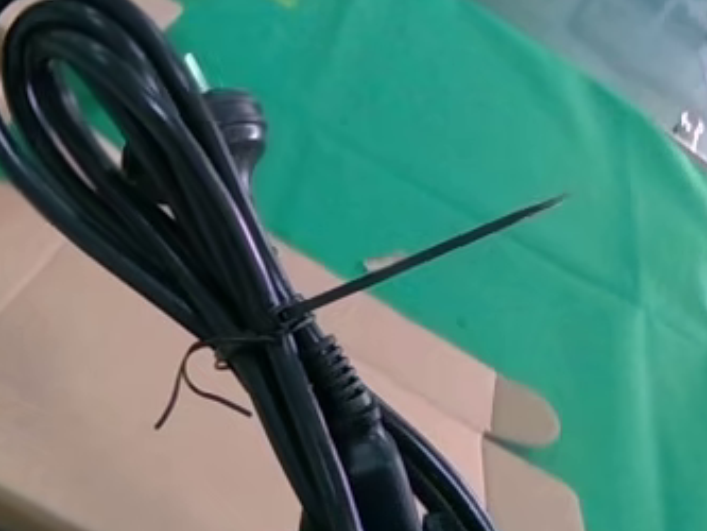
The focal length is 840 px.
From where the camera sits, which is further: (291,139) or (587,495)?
(291,139)

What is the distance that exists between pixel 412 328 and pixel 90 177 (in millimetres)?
345

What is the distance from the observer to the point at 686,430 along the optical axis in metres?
0.544

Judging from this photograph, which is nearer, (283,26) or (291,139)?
(291,139)

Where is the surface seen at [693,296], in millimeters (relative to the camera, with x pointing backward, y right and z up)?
(-642, 259, -23)

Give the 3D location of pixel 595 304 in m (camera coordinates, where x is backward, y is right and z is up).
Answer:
(-0.572, 0.164, -0.026)

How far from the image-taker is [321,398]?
0.136 m

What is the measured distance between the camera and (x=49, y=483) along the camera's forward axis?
0.267 meters

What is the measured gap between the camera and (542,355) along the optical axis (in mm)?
515

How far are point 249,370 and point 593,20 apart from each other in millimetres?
3260

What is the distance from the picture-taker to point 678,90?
3.160 metres

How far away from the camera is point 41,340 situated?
0.313 m

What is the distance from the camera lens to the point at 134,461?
0.294m

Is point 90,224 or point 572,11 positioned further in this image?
point 572,11

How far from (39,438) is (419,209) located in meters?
0.312

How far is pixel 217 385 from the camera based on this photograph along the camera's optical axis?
0.350 m

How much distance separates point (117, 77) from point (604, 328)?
488mm

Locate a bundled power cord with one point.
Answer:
(179,202)
